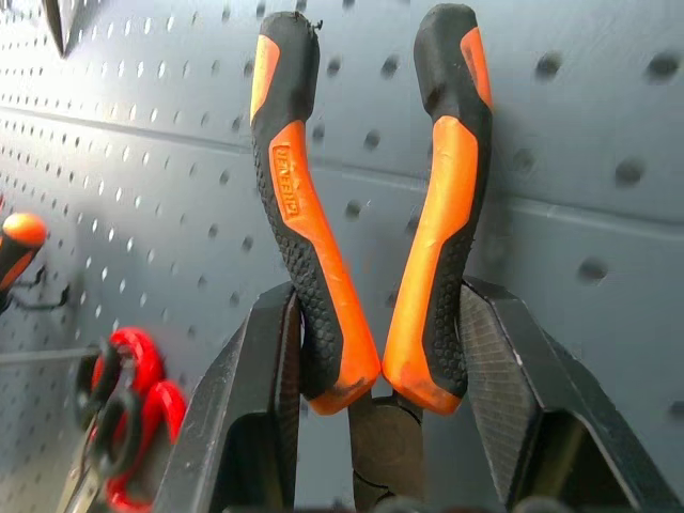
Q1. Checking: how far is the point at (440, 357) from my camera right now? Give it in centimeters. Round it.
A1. 8 cm.

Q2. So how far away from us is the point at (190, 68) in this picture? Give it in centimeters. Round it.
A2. 21 cm.

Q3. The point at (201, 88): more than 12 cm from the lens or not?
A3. Yes.

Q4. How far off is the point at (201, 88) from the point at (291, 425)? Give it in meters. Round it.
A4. 0.18 m.

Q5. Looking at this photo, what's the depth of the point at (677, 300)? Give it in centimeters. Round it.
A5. 9 cm.

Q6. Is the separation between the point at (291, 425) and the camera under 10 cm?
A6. Yes.

